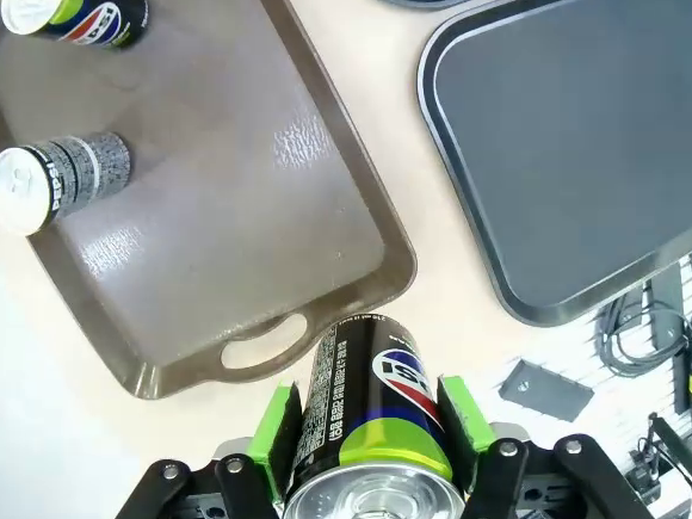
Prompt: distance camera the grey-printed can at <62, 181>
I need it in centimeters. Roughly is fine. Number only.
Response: 21

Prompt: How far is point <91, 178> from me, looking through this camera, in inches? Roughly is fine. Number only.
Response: 10

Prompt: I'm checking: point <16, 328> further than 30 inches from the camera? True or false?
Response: False.

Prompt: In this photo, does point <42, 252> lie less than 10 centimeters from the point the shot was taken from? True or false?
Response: False.

